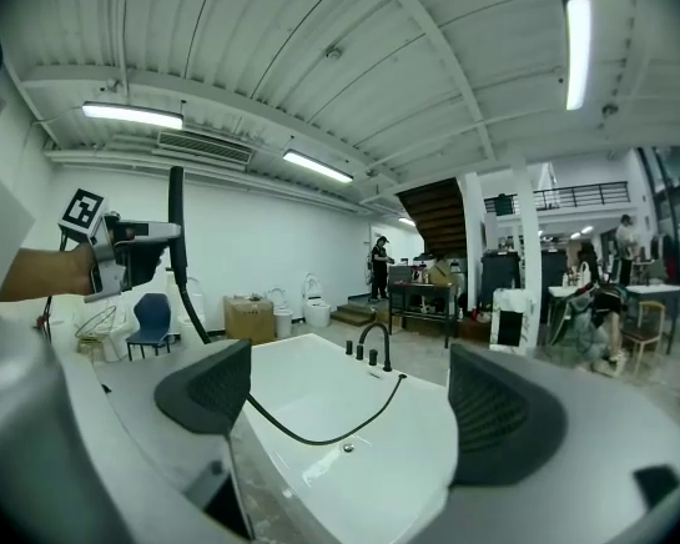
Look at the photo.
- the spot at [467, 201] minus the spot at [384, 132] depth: 0.64 meters
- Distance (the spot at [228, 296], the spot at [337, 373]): 2.42 meters
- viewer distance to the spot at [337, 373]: 1.16 meters
